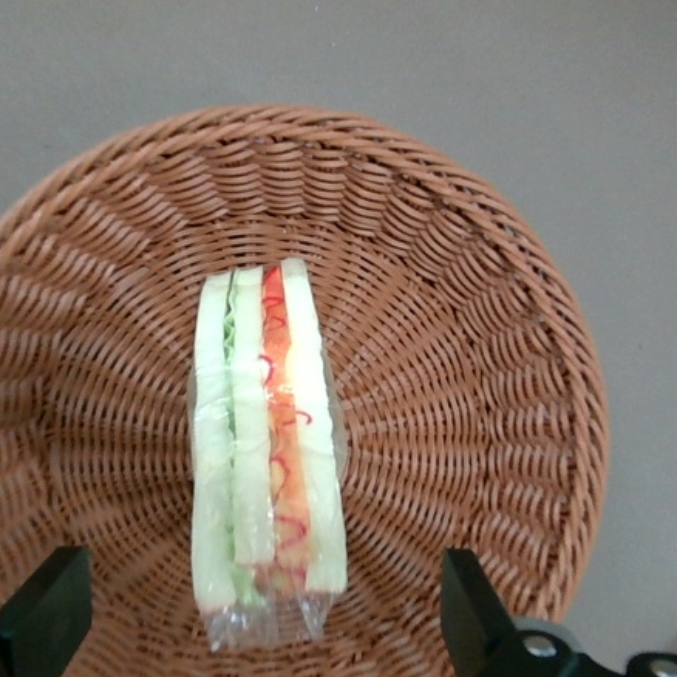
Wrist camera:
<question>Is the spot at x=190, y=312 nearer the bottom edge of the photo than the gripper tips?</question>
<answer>No.</answer>
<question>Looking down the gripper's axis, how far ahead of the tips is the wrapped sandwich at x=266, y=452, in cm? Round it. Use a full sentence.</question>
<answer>The gripper's remaining advance to be level with the wrapped sandwich at x=266, y=452 is 4 centimeters.</answer>
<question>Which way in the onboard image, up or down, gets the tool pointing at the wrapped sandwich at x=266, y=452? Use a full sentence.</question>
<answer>To be aimed dead at the wrapped sandwich at x=266, y=452, I should move in my camera view up.</answer>
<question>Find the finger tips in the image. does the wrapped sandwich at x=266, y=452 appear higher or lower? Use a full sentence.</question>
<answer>In the image, the wrapped sandwich at x=266, y=452 appears higher than the finger tips.</answer>
